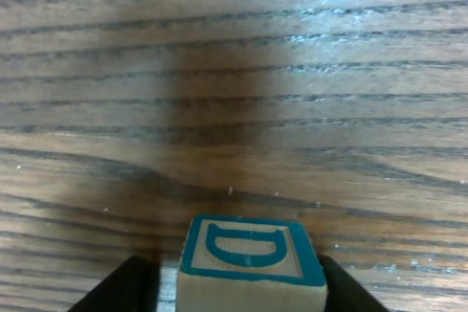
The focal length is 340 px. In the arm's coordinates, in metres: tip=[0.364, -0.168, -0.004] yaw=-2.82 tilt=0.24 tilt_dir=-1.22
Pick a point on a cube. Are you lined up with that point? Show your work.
Cube: at (252, 291)
Spot straight below the gripper: (219, 270)
Gap right in the picture ≈ 0.007 m
Gap up in the picture ≈ 0.012 m, after correcting for the viewing angle (in raw pixels, the point is below the landing spot)
Picture right, in the arm's axes = (cos(yaw), sin(yaw)) = (cos(-2.82), sin(-2.82)) = (-0.949, -0.316)
Picture up, in the arm's axes = (-sin(yaw), cos(yaw)) = (0.316, -0.949)
Move = gap right × picture right + gap up × picture up = 0.007 × (-0.949, -0.316) + 0.012 × (0.316, -0.949) = (-0.003, -0.014) m
Target = tip + move = (0.364, -0.168) + (-0.003, -0.014) = (0.361, -0.182) m
Distance to move = √((-0.003)² + (-0.014)²) = 0.014 m
Lined up (within 0.02 m)? 0.014 < 0.02, so yes
